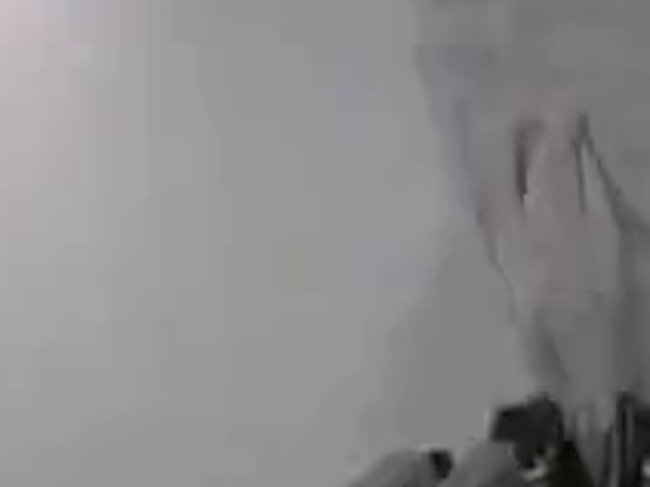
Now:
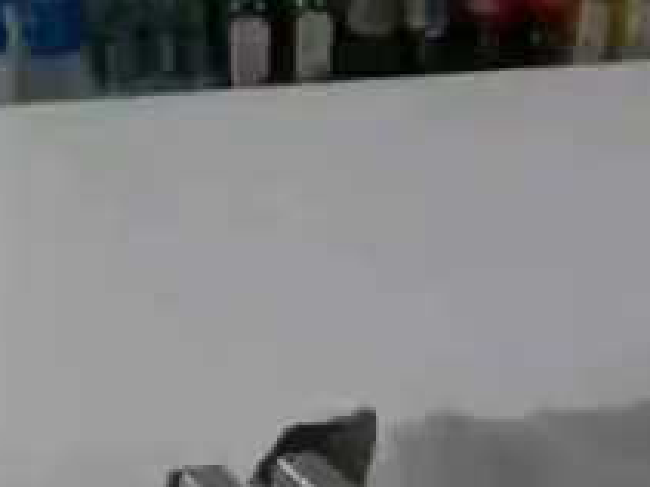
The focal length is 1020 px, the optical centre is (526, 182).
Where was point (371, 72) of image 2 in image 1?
hidden
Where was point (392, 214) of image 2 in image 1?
[424, 13]
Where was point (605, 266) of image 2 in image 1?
[593, 77]
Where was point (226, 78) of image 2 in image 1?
hidden
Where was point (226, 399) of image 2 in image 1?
[241, 94]
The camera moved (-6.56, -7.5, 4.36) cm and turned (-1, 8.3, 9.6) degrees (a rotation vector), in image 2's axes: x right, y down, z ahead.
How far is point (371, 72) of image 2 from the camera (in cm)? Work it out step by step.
In image 1: hidden, so can't triangulate
Depth by eye ≈ 125.6 cm
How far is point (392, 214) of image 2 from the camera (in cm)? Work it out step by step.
In image 1: (424, 13)
Lens distortion: small
Without the rotation = (424, 13) rotated by (1, -8.3, -9.6) degrees = (242, 22)
Shift in y = 22 − 214 = -192 px
Pixels from centre = 22 − 182 = -160 px
Depth = (focal length × move down − pixels from centre × move ahead) / shift = (1020 × (-7.5) − (-160) × 4.36) / (-192) = (-7650 − (-697.6)) / (-192) = -6952.4 / (-192) = 36.2 cm
